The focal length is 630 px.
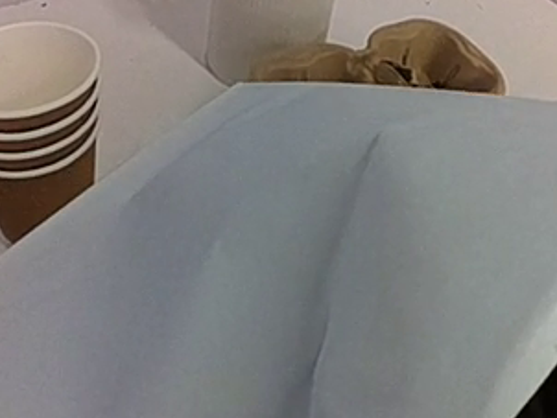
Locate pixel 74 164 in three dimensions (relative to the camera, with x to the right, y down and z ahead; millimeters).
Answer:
(-114, -24, 338)

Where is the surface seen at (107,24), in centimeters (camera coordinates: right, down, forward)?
(-16.7, -17.5, 57.5)

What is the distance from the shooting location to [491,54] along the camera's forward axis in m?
0.632

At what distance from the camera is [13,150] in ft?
1.013

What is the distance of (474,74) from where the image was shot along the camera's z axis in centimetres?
48.6

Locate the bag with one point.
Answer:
[321,306]

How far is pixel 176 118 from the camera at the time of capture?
49.7 cm

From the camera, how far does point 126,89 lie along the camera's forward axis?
0.515 m

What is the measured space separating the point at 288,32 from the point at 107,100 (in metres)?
0.158

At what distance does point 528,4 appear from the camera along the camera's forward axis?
73.2cm

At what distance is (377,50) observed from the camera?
46.4 centimetres

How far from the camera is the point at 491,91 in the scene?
47.1cm
